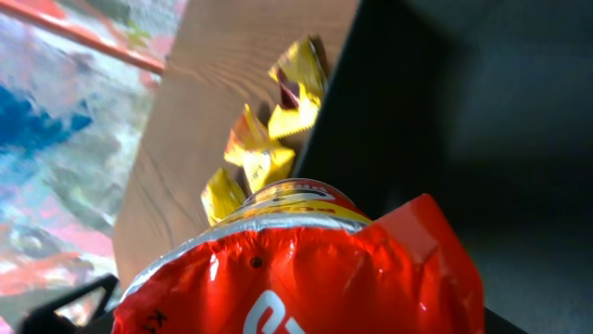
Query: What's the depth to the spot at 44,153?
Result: 0.833 meters from the camera.
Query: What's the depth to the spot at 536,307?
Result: 0.127 meters from the camera.
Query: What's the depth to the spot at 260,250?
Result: 0.068 meters from the camera.
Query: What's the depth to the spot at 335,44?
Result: 0.263 meters from the camera.
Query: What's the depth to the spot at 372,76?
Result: 0.154 meters from the camera.
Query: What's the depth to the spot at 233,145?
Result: 0.291 meters from the camera.
